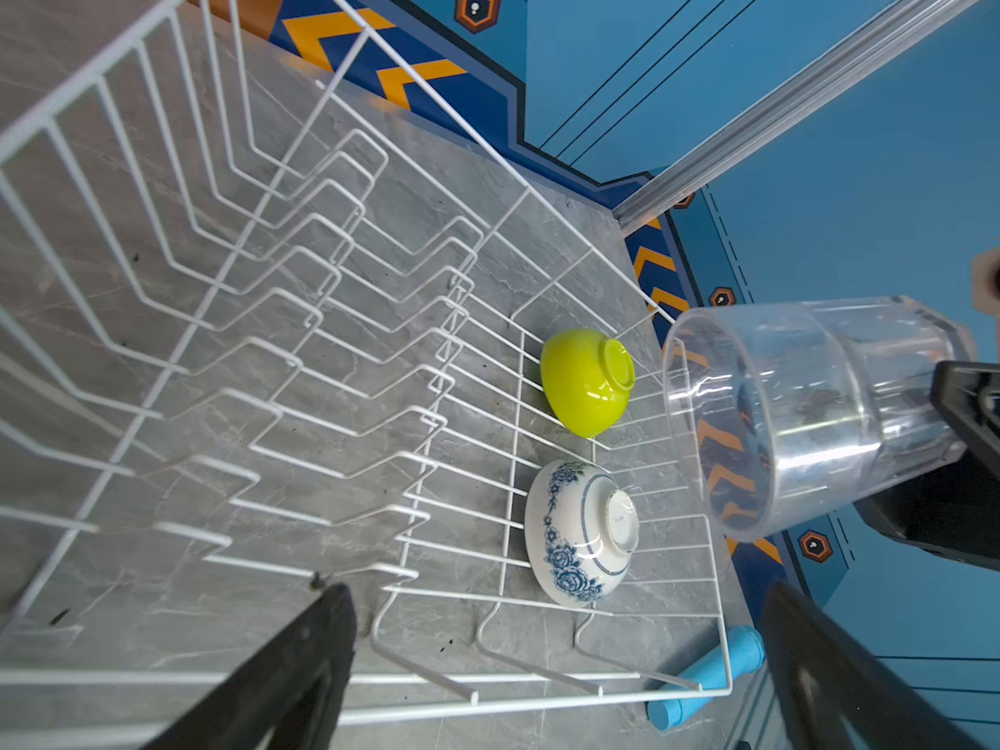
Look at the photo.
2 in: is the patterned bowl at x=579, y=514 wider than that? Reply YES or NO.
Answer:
YES.
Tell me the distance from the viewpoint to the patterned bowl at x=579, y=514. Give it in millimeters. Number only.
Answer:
332
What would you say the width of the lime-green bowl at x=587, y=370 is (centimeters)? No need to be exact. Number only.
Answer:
10
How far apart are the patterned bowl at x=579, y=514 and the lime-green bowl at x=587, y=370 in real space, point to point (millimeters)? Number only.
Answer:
128
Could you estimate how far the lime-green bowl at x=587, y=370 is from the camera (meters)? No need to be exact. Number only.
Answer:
0.40
